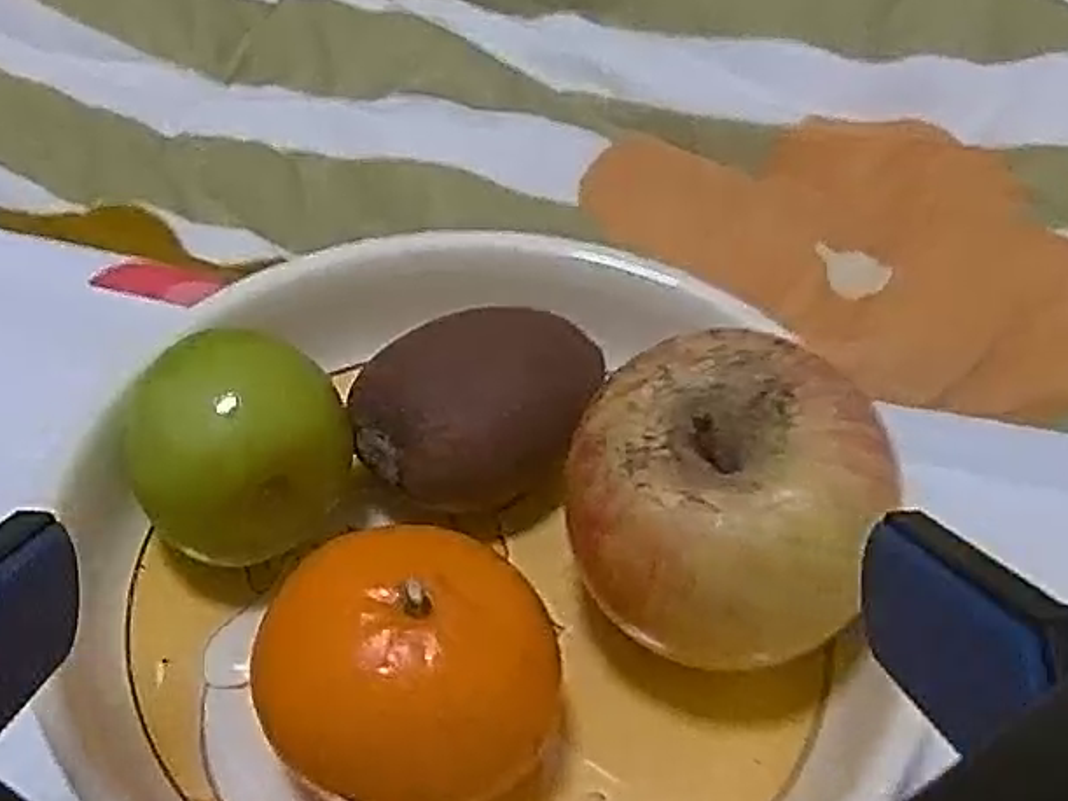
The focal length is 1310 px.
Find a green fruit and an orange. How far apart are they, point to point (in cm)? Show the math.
Green fruit: at (235, 443), depth: about 27.2 cm
Orange: at (409, 670), depth: about 23.0 cm
Offset across the image: about 5.2 cm
Depth offset = 27.2 - 23.0 = 4.2 cm
Total distance = sqrt(offset across the image^2 + depth offset^2) = sqrt(5.2^2 + 4.2^2) = 6.7 cm
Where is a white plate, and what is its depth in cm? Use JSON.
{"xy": [187, 719], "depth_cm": 26.6}
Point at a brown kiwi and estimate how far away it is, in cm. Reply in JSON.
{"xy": [479, 408], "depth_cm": 29.5}
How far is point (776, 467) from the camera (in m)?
0.247
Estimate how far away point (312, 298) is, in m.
0.333
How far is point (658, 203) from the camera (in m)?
0.670
